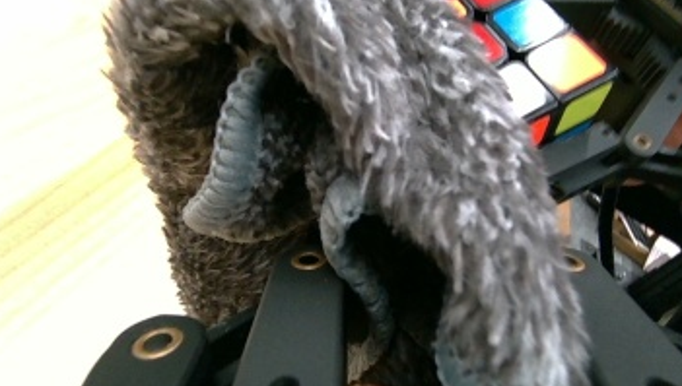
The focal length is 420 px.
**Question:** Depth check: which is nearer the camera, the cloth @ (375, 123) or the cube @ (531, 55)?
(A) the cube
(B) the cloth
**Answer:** (B) the cloth

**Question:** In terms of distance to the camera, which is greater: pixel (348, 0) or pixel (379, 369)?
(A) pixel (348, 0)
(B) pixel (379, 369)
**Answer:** (B) pixel (379, 369)

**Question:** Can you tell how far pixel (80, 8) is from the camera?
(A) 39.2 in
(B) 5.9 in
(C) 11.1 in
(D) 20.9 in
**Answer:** (C) 11.1 in

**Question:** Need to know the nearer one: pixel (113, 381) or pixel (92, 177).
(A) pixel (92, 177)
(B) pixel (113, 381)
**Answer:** (B) pixel (113, 381)

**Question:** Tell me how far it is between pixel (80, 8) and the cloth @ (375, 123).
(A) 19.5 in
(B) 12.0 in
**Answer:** (B) 12.0 in

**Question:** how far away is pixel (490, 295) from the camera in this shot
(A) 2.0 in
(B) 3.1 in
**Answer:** (A) 2.0 in

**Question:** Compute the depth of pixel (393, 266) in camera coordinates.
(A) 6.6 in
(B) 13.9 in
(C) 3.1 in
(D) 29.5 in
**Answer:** (C) 3.1 in

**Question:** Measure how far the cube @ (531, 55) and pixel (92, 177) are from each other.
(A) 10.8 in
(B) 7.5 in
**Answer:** (B) 7.5 in

